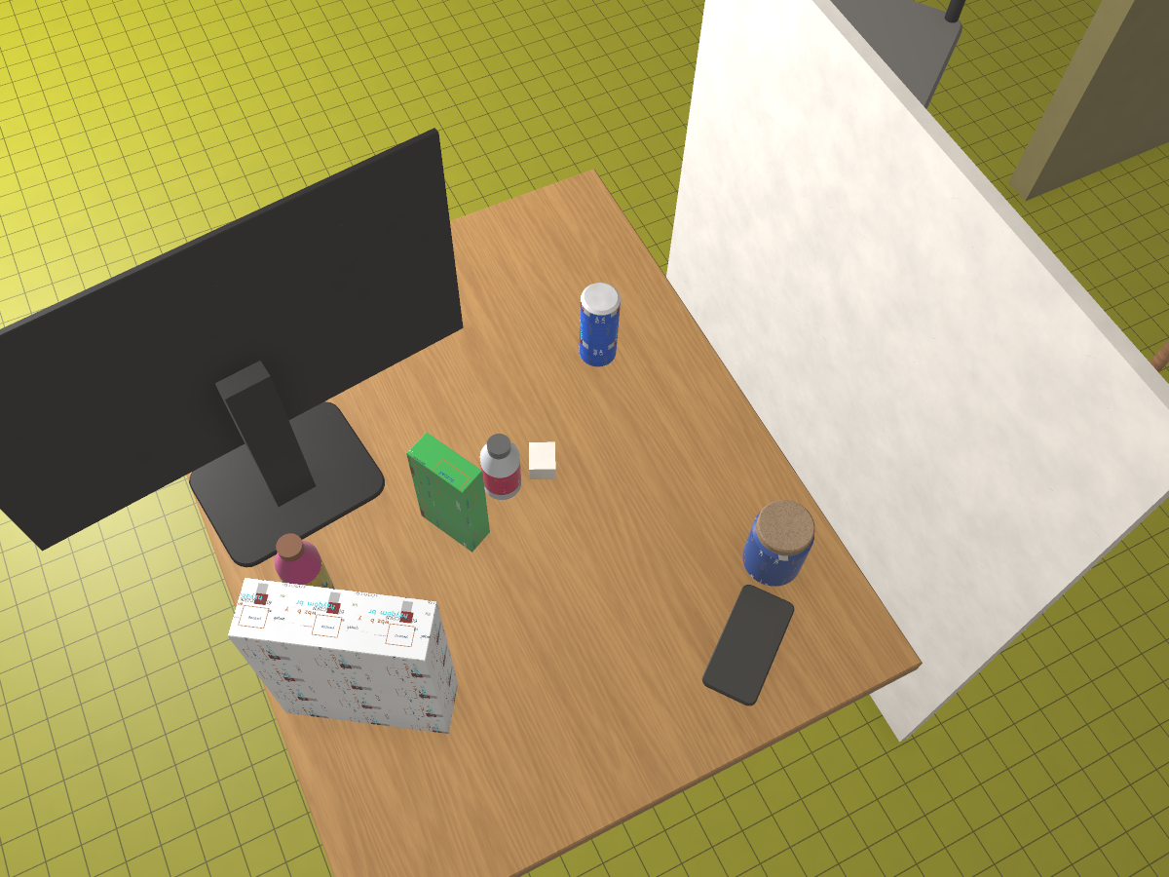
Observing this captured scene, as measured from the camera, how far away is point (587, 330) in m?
1.51

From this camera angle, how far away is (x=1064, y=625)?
211.0 centimetres

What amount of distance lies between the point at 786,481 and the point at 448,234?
22.25 inches

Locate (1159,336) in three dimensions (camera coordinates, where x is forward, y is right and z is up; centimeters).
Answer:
(244.4, 126.4, 22.4)

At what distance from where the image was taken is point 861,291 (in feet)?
4.96

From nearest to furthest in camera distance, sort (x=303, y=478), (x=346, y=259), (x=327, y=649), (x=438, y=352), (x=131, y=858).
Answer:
(x=327, y=649), (x=346, y=259), (x=303, y=478), (x=438, y=352), (x=131, y=858)

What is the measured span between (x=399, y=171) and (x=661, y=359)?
0.56m

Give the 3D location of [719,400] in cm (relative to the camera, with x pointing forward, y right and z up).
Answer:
(155.9, 18.9, 5.3)

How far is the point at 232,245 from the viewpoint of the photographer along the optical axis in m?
1.09

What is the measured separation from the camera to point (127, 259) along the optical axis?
2483 mm

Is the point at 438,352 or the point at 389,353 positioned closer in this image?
the point at 389,353

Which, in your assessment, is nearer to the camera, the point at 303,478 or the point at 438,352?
the point at 303,478

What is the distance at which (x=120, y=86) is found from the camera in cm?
274.4

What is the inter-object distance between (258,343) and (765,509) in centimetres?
62.4

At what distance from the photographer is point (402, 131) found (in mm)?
2692

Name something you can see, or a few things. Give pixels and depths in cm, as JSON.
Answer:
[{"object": "bottle", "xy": [501, 467], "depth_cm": 140.6}, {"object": "can", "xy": [599, 324], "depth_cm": 148.6}]

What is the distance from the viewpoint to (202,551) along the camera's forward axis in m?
2.14

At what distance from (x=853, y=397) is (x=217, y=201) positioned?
64.02 inches
